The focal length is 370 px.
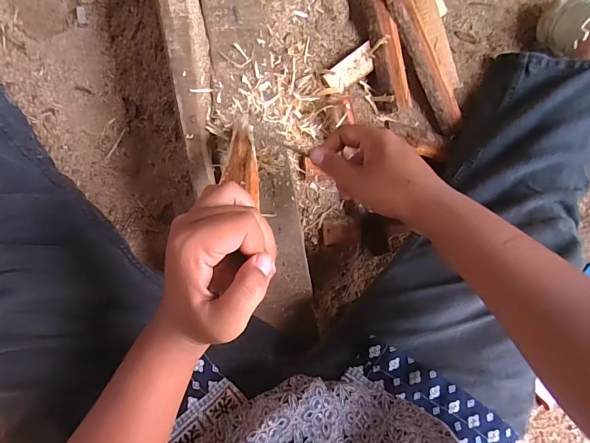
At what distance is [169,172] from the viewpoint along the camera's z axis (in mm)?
554

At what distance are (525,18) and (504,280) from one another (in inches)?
23.23

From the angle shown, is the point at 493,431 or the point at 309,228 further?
the point at 309,228

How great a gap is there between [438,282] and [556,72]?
0.411 m

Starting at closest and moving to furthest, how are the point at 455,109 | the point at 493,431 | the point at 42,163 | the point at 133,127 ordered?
the point at 493,431, the point at 42,163, the point at 133,127, the point at 455,109

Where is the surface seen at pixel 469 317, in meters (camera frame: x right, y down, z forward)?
(0.185, 0.101, 0.393)

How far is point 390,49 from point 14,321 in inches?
22.74

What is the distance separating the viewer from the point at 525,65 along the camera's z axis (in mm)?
583

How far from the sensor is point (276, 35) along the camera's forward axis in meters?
0.557

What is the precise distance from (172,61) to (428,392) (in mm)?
445

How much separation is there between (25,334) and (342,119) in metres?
0.463

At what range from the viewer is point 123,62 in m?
0.539

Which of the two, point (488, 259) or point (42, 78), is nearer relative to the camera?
point (488, 259)

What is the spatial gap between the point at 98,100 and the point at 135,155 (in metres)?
0.097

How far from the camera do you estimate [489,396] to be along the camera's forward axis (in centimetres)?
37.9

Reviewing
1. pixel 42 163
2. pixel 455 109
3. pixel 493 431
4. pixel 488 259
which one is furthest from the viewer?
pixel 455 109

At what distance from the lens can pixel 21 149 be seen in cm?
48.7

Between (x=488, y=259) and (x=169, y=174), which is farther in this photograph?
(x=169, y=174)

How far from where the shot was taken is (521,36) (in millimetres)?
638

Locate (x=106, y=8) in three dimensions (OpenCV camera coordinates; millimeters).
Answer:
(-268, -303, 530)

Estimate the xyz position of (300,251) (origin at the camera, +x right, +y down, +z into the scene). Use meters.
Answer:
(0.006, 0.038, 0.465)

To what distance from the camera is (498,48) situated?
2.083 feet

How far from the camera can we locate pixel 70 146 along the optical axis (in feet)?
1.768
